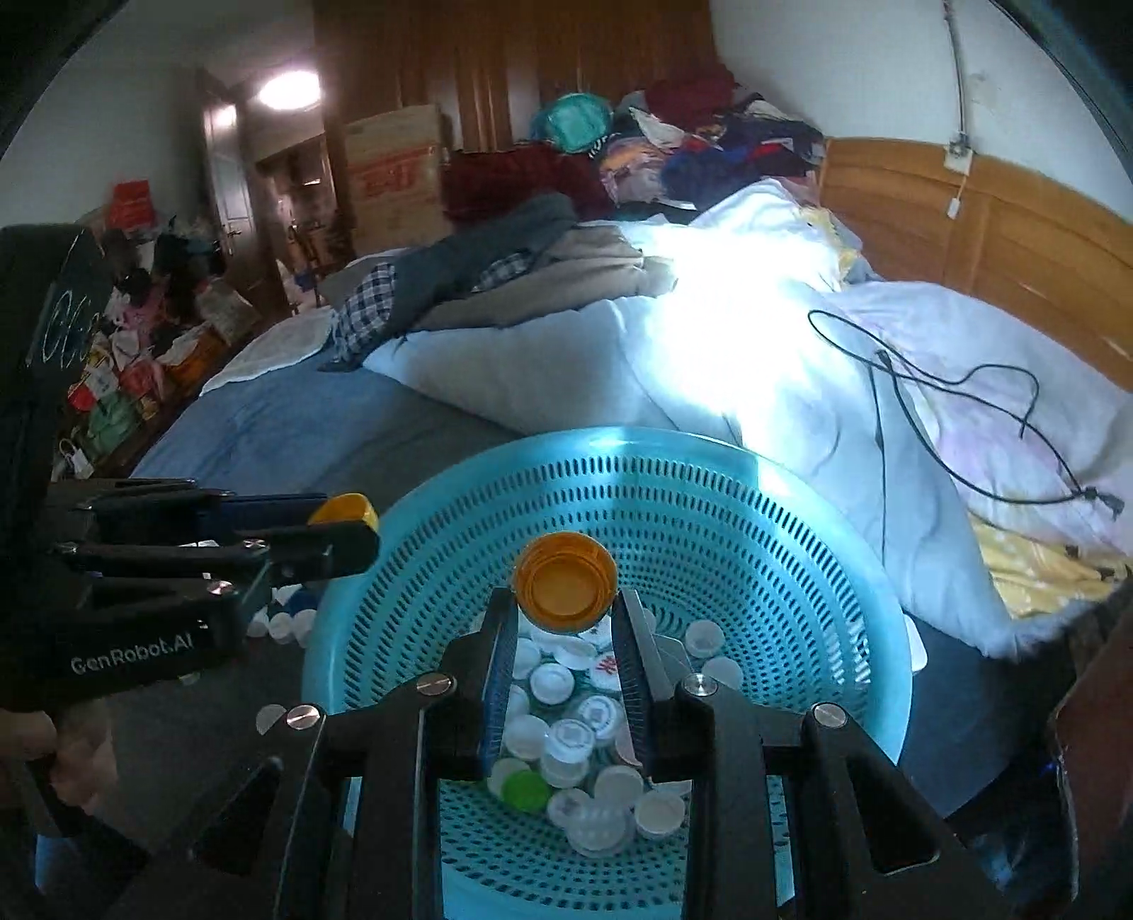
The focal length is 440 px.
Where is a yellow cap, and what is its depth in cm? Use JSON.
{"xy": [564, 573], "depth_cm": 11.9}
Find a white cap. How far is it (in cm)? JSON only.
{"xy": [552, 685], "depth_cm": 28.8}
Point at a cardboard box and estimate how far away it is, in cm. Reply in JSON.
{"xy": [395, 154], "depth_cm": 125.6}
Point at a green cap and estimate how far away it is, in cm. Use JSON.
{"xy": [525, 790], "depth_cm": 22.6}
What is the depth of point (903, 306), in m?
0.509
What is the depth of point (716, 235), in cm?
93.8
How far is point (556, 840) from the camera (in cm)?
20.3
